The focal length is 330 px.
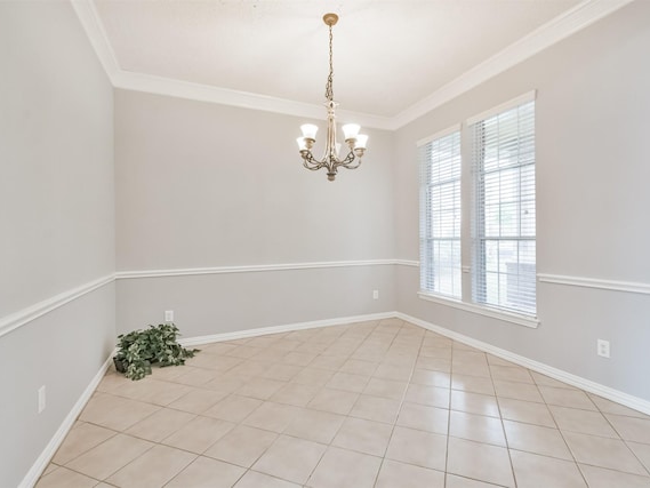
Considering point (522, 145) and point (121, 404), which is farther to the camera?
point (522, 145)

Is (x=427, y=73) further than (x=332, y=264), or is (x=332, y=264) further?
(x=332, y=264)

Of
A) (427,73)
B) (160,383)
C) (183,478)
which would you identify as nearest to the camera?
(183,478)

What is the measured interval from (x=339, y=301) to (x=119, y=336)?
250 centimetres

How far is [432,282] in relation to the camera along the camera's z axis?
4.12 m

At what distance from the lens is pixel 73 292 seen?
2157 millimetres

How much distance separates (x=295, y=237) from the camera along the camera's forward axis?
4146 millimetres

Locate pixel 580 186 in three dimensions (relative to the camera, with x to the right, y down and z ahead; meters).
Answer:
(1.97, -0.44, 2.45)

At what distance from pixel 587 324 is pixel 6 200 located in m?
3.60

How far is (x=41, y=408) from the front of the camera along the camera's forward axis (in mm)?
1734

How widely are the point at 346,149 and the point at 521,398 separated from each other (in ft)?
11.1

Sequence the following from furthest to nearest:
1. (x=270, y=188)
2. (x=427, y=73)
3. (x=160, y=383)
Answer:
(x=270, y=188), (x=427, y=73), (x=160, y=383)

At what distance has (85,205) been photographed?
2458 mm

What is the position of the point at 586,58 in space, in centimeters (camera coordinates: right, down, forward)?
(197, -140, 240)

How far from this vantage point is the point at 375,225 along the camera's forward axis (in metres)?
4.62

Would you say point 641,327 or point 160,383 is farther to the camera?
point 160,383

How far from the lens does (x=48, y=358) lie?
1.83m

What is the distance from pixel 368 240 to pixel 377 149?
4.29 feet

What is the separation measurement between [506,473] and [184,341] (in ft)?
10.4

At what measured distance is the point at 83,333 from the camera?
95.0 inches

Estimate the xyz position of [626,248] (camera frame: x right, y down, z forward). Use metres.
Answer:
(2.08, 0.03, 2.19)

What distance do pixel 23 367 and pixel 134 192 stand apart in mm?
2230

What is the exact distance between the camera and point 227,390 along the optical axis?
261 centimetres
